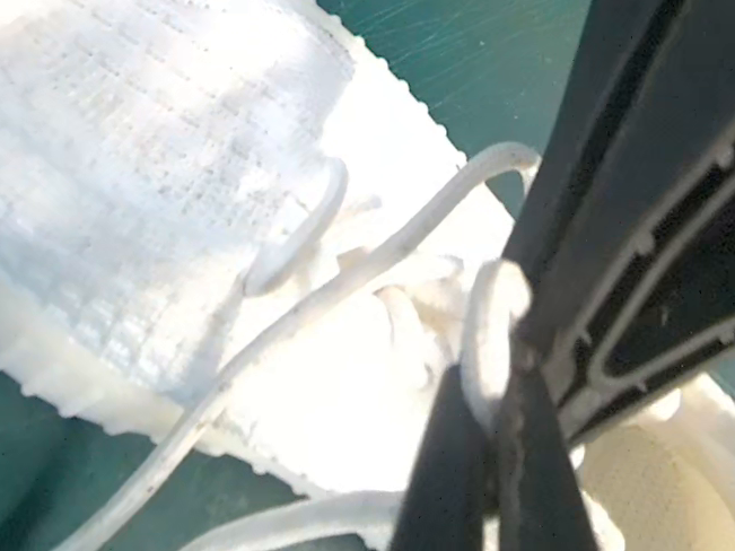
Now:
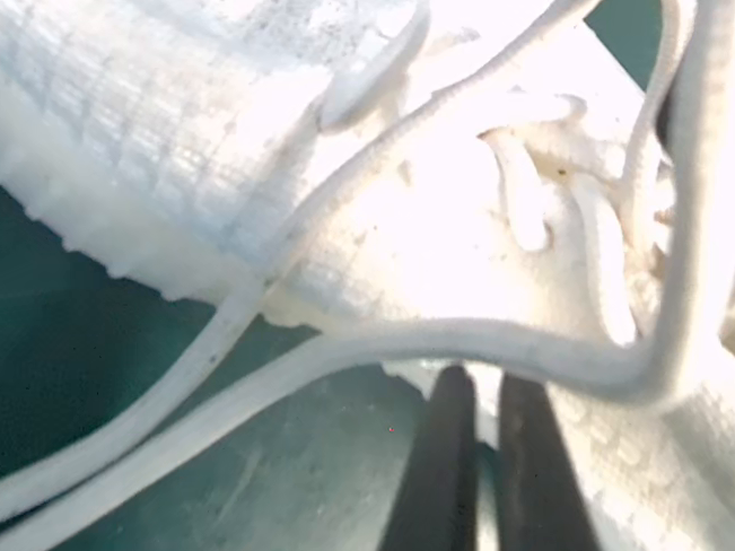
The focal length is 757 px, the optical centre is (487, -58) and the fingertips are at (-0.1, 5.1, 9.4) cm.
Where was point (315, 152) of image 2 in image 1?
[241, 313]
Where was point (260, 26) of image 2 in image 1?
[197, 196]
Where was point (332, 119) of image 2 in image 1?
[256, 286]
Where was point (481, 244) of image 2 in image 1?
[379, 384]
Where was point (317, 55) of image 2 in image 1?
[244, 219]
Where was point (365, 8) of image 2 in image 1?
[286, 178]
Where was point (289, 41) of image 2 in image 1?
[221, 207]
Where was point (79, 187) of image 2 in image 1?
[41, 344]
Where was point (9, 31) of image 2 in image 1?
out of view
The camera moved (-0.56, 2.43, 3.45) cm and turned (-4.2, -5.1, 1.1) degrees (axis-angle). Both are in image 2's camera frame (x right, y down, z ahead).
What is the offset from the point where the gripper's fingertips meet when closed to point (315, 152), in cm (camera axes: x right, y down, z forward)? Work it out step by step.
Same point in image 1: (241, 313)
Lens distortion: small, but non-square pixels can throw off triangulation
Depth by eye ~ 11.1 cm
Right of the camera ~ -2.5 cm
Down from the camera ~ 2.9 cm
From the fingertips = (right, down, depth) - fingertips = (-2.5, 2.9, 11.1) - (-0.1, 5.1, 9.4) = (-2.4, -2.2, 1.7) cm
Would the fingertips close on that exact spot? no
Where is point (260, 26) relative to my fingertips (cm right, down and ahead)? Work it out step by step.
Same point in image 1: (197, 196)
Lens distortion: small, but non-square pixels can throw off triangulation
Depth by eye ~ 12.0 cm
Right of the camera = (x - centre x) * depth / focal length = (260 - 487) * 12.0 / 757 = -3.6 cm
Down from the camera = (y - centre y) * depth / focal length = (26 - (-58)) * 12.0 / 757 = 1.3 cm
From the fingertips = (right, down, depth) - fingertips = (-3.6, 1.3, 12.0) - (-0.1, 5.1, 9.4) = (-3.5, -3.8, 2.6) cm
Would the fingertips close on that exact spot? no
